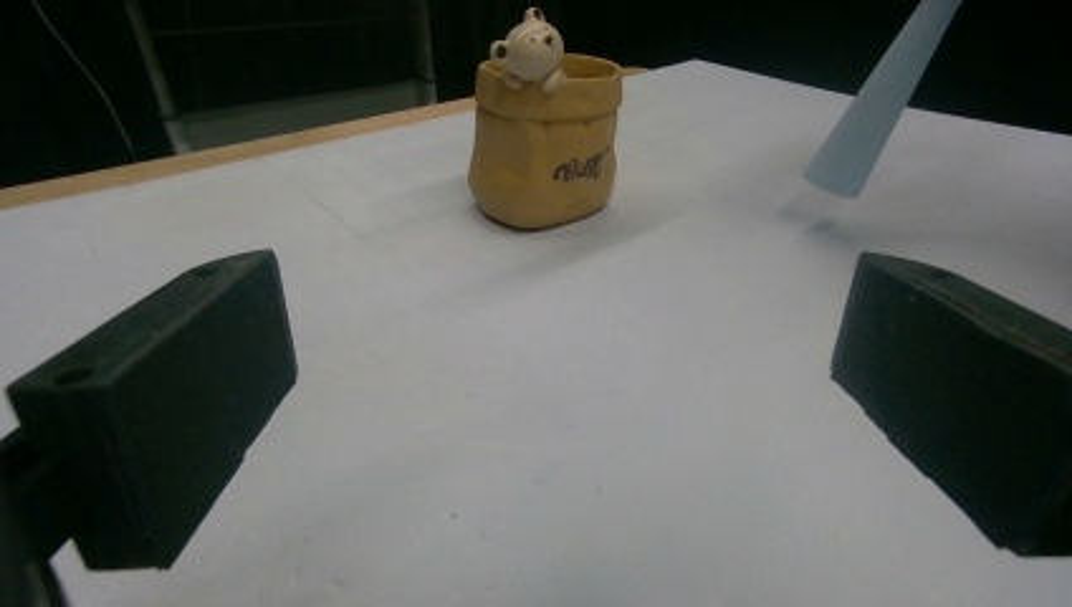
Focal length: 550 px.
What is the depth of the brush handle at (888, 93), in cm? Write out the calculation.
Real span ~ 2.2 cm
Edge pixels: (867, 81), (906, 104)
Span in pixels = sqrt((906 - 867)**2 + (104 - 81)**2) = 45 px
Depth = focal length * real span / span in pixels = 550 * 2.2 / 45 = 26.9 cm
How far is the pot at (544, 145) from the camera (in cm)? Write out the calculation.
Real span ~ 7.3 cm
Edge pixels: (475, 114), (614, 126)
Span in pixels = sqrt((614 - 475)**2 + (126 - 114)**2) = 140 px
Depth = focal length * real span / span in pixels = 550 * 7.3 / 140 = 28.7 cm
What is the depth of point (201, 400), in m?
0.066
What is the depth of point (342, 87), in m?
1.657
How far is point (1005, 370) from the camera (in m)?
0.065
